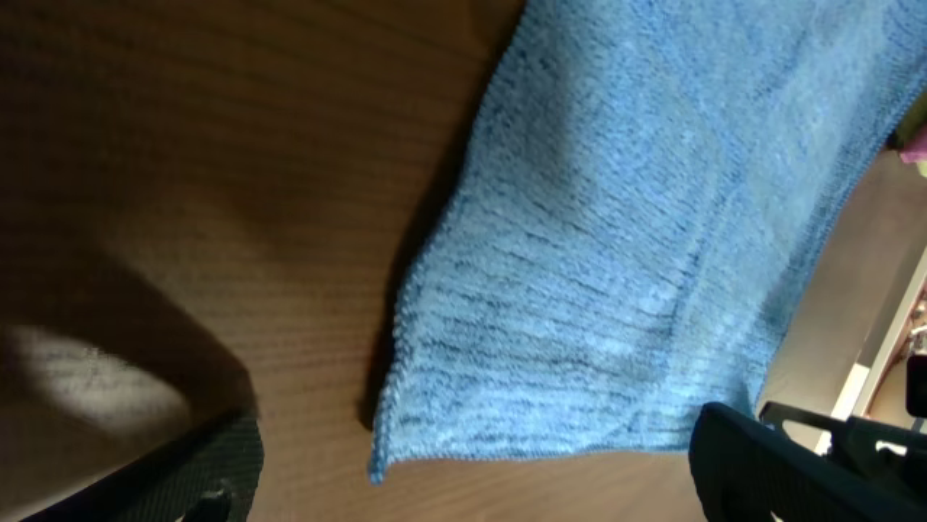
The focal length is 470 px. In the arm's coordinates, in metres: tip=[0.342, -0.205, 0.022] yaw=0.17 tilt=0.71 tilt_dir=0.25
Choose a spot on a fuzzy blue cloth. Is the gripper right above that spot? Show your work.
Fuzzy blue cloth: pixel (684, 123)
Spot straight below the gripper: (379, 356)
Offset right in the picture ≈ 0.129 m
Offset up in the picture ≈ 0.048 m
Picture right, in the arm's axes = (cos(yaw), sin(yaw)) = (cos(0.17), sin(0.17)) = (0.986, 0.169)
Picture up, in the arm's axes = (-sin(yaw), cos(yaw)) = (-0.169, 0.986)
Move = offset right * picture right + offset up * picture up = 0.129 * (0.986, 0.169) + 0.048 * (-0.169, 0.986) = (0.119, 0.069) m
Target = tip + move = (0.342, -0.205) + (0.119, 0.069) = (0.461, -0.136) m
Length of the move = sqrt(0.119^2 + 0.069^2) = 0.138 m
Lined up (within 0.02 m)? 0.138 >= 0.02, so no
